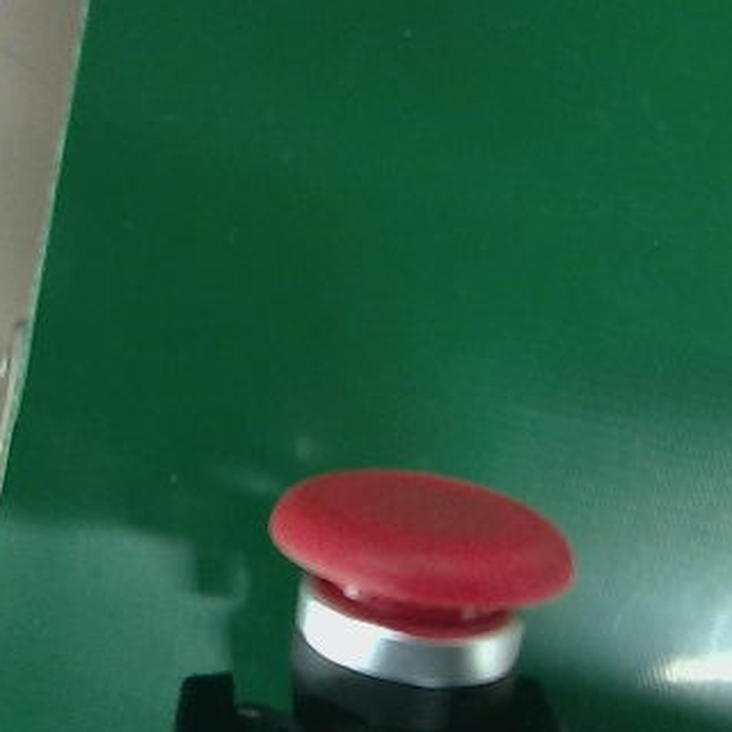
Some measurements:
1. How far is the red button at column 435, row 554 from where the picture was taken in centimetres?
13.4 cm
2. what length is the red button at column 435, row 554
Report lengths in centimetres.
4.0 cm
